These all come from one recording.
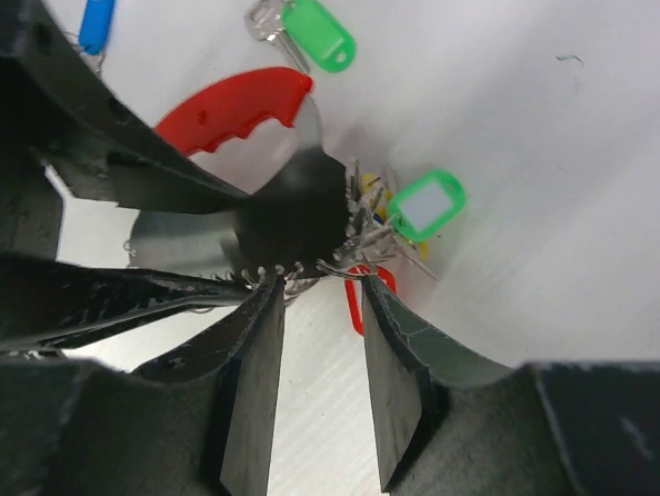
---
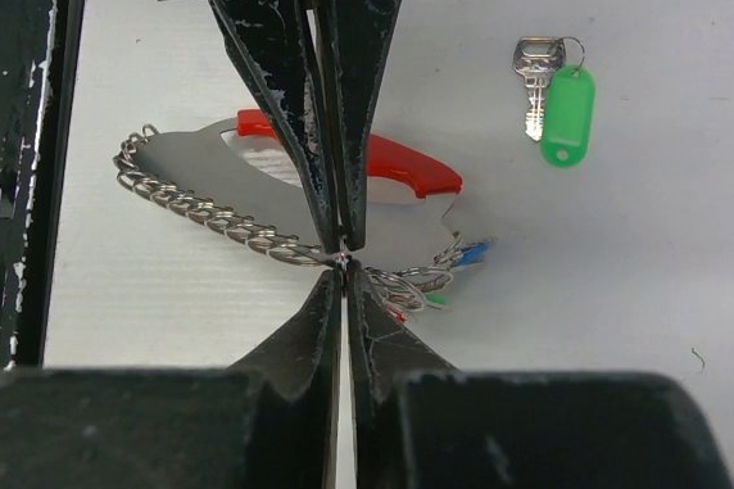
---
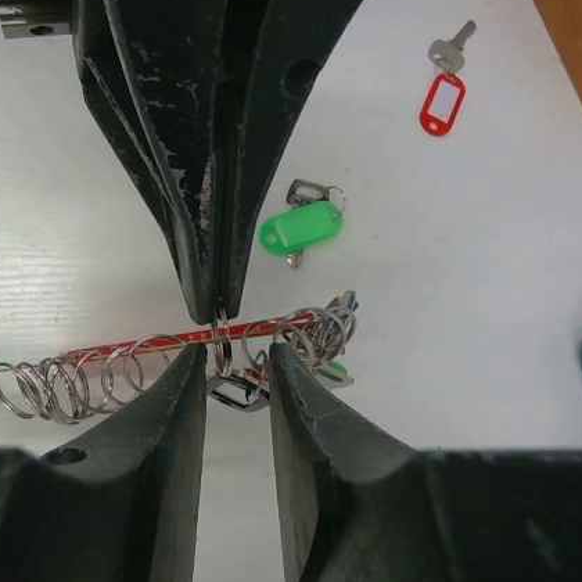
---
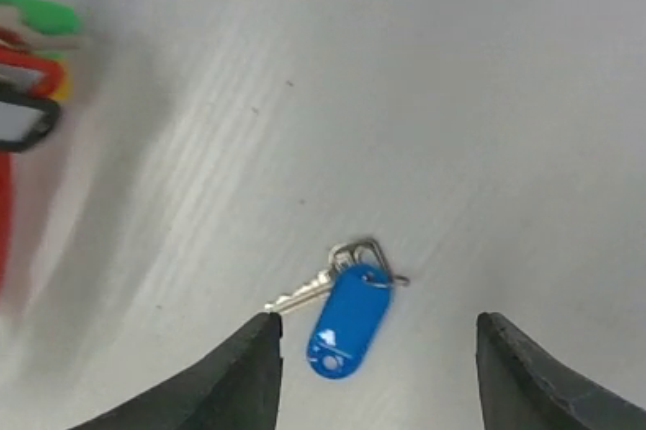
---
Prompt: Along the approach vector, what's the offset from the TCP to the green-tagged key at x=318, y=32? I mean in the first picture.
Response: 0.137 m

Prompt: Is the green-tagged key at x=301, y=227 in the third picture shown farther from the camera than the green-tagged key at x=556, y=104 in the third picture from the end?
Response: yes

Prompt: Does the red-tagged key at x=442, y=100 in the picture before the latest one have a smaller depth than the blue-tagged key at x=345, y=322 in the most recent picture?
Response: no

